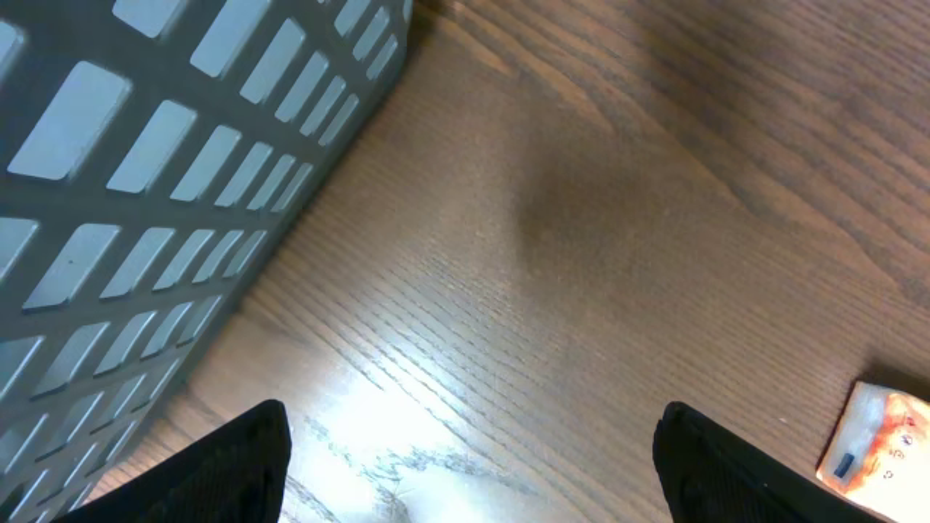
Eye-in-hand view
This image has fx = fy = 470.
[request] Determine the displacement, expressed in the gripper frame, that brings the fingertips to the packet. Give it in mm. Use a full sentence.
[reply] Using the gripper's own axes, the move from the fingertips to the packet is 190 millimeters right, 108 millimeters down and 83 millimeters forward.
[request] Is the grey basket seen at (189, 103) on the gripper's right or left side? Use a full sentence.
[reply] Relative to the end effector, the grey basket falls on the left.
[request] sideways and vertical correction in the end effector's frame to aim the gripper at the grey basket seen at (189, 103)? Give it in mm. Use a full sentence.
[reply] In the gripper's own frame, pointing the fingers straight at the grey basket seen at (189, 103) calls for a shift of 70 millimeters left and 56 millimeters up.
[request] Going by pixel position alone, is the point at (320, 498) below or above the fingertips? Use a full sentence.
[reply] In the 2D image, the point at (320, 498) is below the fingertips.
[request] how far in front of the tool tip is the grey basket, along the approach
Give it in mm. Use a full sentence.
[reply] The gripper's remaining advance to be level with the grey basket is 54 millimeters.
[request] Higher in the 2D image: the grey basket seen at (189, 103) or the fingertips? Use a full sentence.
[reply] The grey basket seen at (189, 103) is higher in the 2D image.
